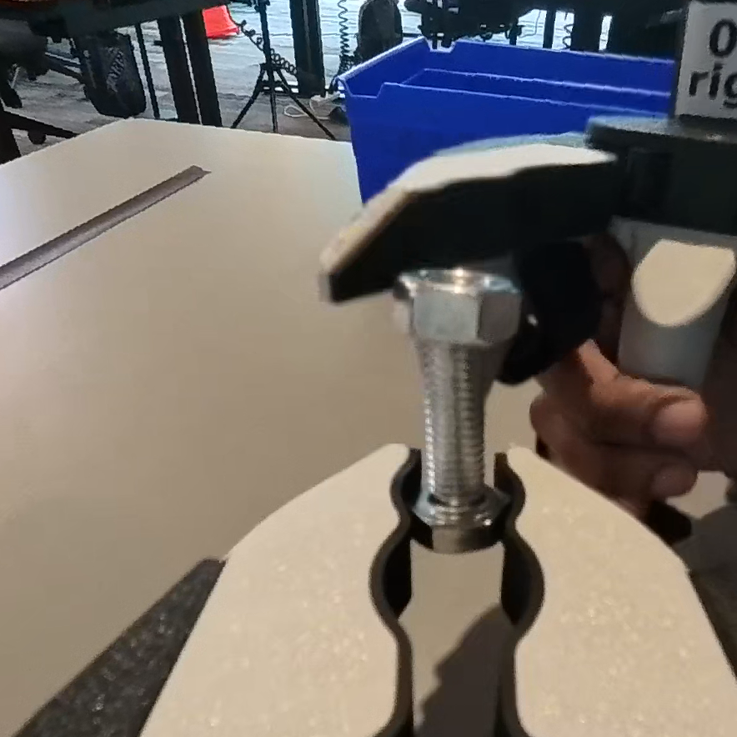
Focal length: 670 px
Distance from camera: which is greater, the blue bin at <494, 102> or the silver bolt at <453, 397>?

the blue bin

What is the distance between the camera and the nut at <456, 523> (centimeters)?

around 10.5 centimeters

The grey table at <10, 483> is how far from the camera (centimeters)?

around 31.9 centimeters

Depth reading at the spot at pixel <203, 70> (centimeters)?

around 348.0 centimeters

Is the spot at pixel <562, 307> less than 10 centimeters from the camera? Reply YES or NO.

NO

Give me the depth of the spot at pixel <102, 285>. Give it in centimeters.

around 49.4 centimeters

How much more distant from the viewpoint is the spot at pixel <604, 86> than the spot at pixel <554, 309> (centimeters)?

around 45.6 centimeters

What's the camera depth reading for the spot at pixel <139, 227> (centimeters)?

around 58.3 centimeters

